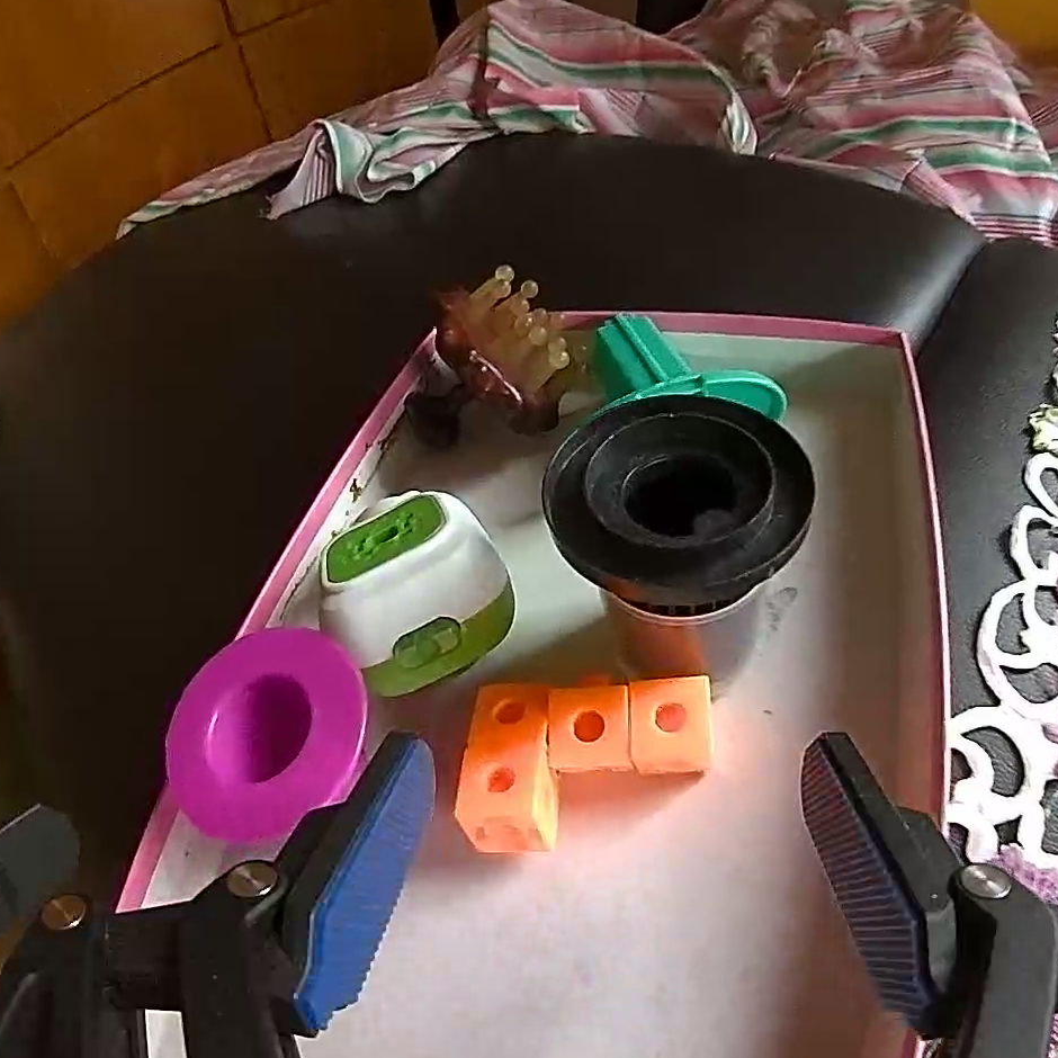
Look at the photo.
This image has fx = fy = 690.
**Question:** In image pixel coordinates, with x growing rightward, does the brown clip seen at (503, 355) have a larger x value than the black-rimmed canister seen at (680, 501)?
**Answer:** No.

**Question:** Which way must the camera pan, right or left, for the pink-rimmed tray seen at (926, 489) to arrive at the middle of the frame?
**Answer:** Right.

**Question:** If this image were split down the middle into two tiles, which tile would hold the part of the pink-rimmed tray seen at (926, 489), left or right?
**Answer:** Right.

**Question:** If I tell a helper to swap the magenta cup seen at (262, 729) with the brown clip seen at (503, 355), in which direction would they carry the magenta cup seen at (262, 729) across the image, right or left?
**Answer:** Right.

